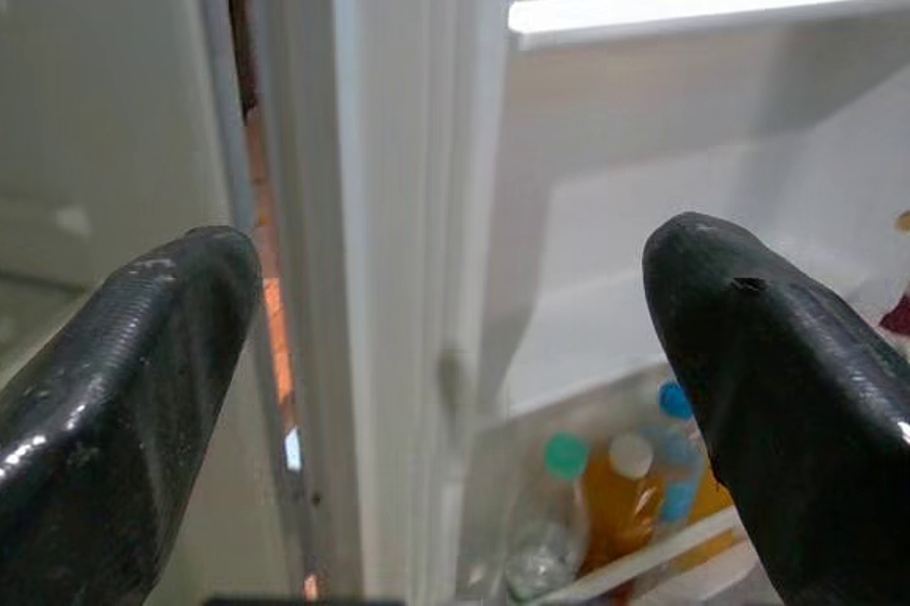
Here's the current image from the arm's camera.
Question: I need the width of the green cap seen at column 565, row 448. (in cm)
Answer: 2.9 centimetres.

Question: Let me know the depth of the green cap seen at column 565, row 448. (in cm)
Answer: 43.9 centimetres.

